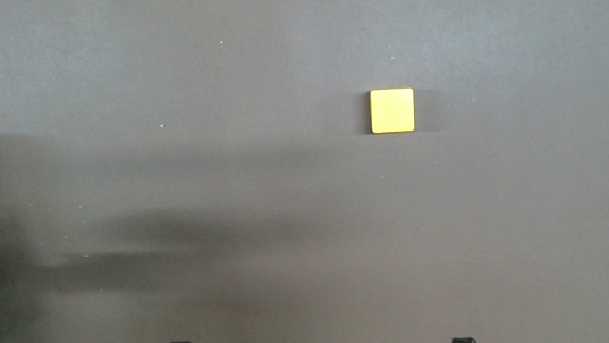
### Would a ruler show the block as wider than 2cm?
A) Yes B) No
A) Yes

